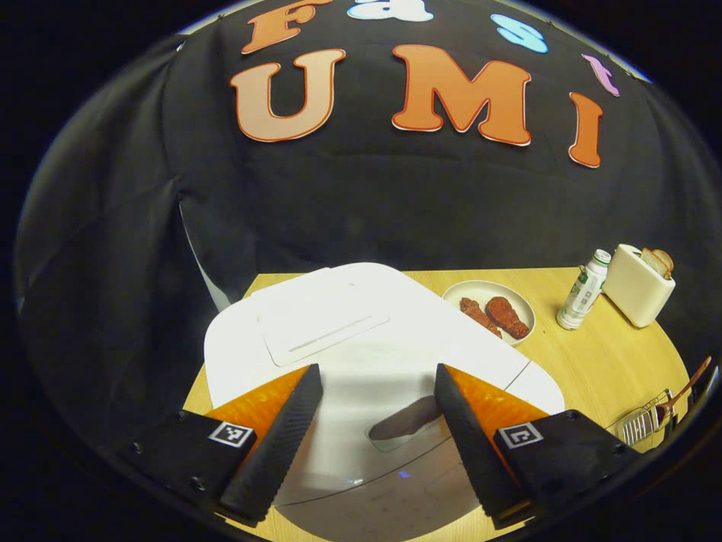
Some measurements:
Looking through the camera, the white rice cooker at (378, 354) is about 7in away.
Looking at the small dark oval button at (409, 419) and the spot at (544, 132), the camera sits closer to the small dark oval button at (409, 419).
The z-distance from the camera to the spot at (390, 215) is 24in.
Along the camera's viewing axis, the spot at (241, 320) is 9in out.
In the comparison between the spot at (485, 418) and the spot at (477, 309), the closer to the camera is the spot at (485, 418).
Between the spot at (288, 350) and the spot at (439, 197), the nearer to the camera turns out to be the spot at (288, 350).
